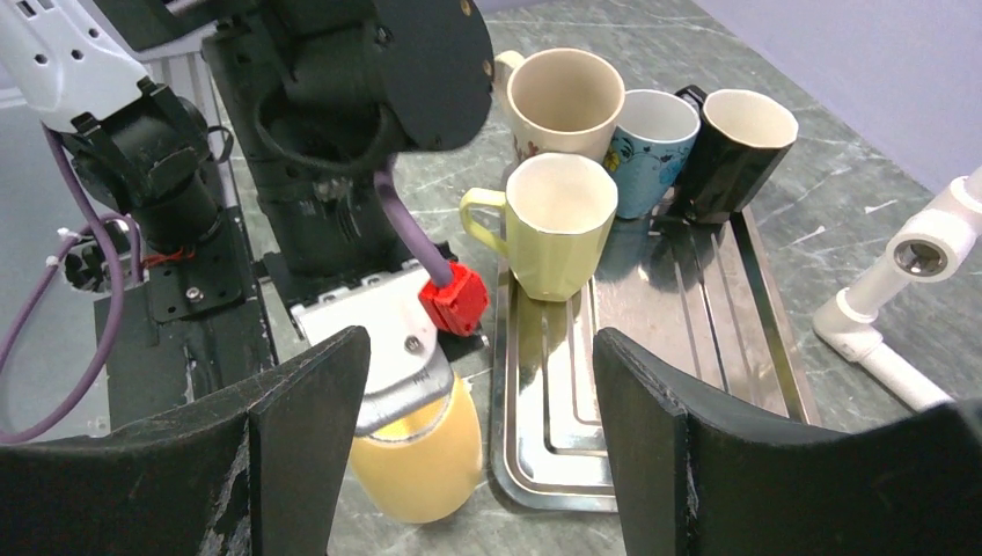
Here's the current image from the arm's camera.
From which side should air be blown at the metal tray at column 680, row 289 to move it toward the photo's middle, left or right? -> right
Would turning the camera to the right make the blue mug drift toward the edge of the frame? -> no
